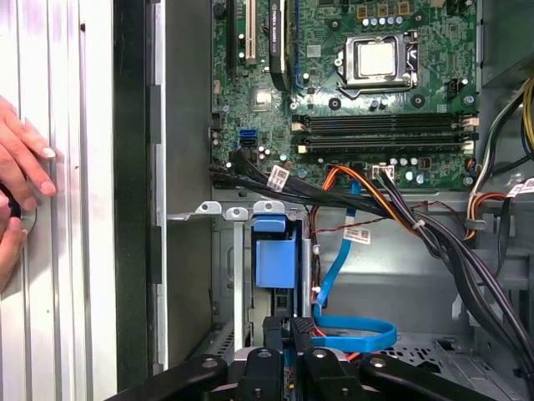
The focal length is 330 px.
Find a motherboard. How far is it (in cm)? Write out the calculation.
Position in the image: (362, 85)
Edges: (213, 95), (476, 95)
Span in the image = 476 − 213 = 263 px
True span ≈ 24.6 cm
Distance = focal length × true span / span in the image = 330 × 24.6 / 263 = 30.9 cm
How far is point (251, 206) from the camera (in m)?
0.335
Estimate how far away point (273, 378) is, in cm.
8.9
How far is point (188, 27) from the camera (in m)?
0.263
